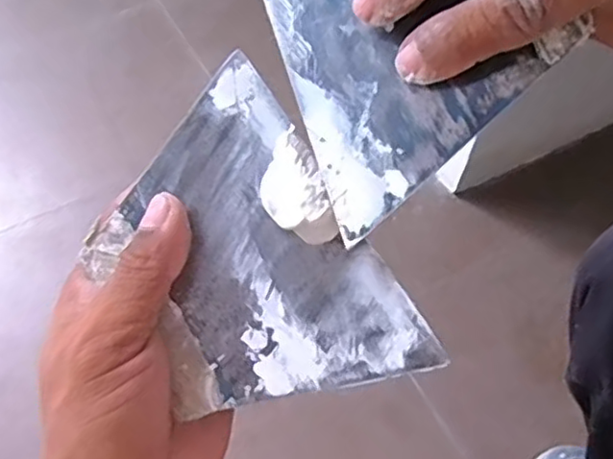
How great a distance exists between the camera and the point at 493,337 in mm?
756

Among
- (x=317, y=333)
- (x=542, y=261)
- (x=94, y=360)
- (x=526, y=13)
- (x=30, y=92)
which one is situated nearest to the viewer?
(x=526, y=13)

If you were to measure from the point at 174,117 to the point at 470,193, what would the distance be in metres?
0.424

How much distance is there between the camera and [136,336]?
0.756 ft

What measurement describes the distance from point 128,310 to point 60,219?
648 mm

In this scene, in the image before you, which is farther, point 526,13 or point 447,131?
point 447,131

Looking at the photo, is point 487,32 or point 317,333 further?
point 317,333

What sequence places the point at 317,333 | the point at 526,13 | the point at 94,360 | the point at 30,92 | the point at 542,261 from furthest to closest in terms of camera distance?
the point at 30,92
the point at 542,261
the point at 317,333
the point at 94,360
the point at 526,13

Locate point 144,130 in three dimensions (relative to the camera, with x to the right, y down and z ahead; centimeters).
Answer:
(-22.6, -13.9, 91.0)

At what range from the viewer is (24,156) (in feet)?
2.868

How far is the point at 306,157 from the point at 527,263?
642 mm

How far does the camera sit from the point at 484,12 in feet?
0.663

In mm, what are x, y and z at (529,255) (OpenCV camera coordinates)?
(284, 34, 829)

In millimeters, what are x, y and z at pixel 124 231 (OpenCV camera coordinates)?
(-74, 1, 266)

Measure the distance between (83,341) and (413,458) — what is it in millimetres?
523

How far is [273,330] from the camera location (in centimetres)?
25.0

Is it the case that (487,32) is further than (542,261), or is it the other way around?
(542,261)

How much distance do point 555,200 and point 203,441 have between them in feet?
2.415

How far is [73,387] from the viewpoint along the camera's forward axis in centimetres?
22.6

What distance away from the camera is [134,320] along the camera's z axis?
9.19 inches

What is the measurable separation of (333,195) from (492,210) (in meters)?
0.655

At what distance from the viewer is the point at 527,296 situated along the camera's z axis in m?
0.799

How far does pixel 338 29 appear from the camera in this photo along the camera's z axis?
244mm
